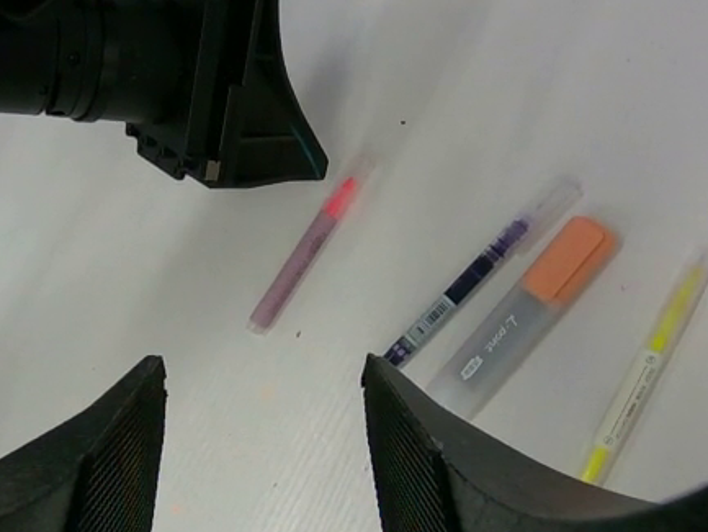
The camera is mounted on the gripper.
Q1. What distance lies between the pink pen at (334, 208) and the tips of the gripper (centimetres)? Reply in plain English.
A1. The fingertips are 23.9cm from the pink pen at (334, 208).

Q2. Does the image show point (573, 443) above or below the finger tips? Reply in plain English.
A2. In the image, point (573, 443) is below the finger tips.

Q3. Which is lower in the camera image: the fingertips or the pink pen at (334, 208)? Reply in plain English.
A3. In the camera image, the fingertips appear lower than the pink pen at (334, 208).

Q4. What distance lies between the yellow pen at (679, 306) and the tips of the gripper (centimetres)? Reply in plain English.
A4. The fingertips are 23.2cm from the yellow pen at (679, 306).

